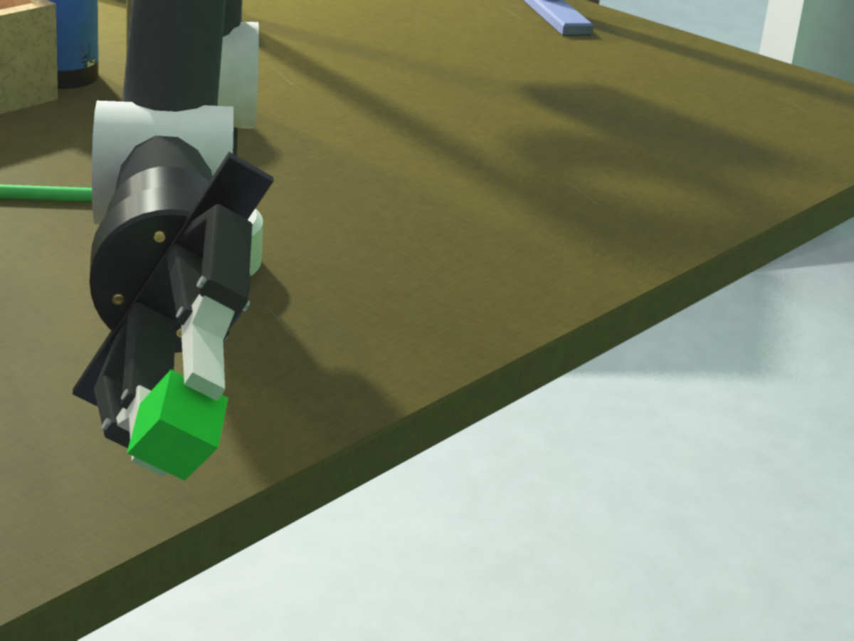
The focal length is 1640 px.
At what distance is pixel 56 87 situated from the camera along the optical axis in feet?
4.09

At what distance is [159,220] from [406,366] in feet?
0.88

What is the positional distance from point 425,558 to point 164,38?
1466 millimetres

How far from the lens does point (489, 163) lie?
1209 millimetres

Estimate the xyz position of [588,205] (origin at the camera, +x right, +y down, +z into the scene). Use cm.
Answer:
(11.4, -8.1, 115.5)

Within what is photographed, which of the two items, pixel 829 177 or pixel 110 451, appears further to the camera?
pixel 829 177

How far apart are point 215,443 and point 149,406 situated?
29mm

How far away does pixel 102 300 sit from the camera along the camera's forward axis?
69.9 cm

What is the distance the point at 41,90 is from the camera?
1.24 metres

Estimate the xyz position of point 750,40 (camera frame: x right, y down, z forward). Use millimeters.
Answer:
(874, -755, 4430)

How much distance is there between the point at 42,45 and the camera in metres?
1.22

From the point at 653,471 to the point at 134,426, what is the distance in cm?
191.1

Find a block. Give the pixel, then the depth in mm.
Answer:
(177, 426), 578 mm

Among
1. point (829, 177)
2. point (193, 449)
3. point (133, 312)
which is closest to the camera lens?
point (193, 449)

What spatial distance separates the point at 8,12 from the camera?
119.0 cm

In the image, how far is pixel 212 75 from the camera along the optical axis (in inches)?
32.53

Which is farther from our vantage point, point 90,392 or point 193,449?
point 90,392

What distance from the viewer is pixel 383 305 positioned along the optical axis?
0.99 m
